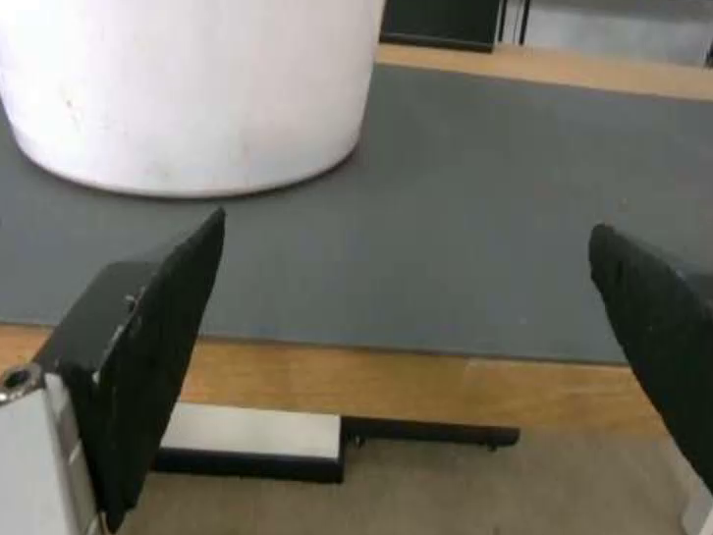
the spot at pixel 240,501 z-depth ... 109.3cm
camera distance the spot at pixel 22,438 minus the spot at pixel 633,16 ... -273.7cm
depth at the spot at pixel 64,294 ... 17.1cm
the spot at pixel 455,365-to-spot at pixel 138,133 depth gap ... 4.5cm
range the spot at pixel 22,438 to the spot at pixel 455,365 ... 12.5cm
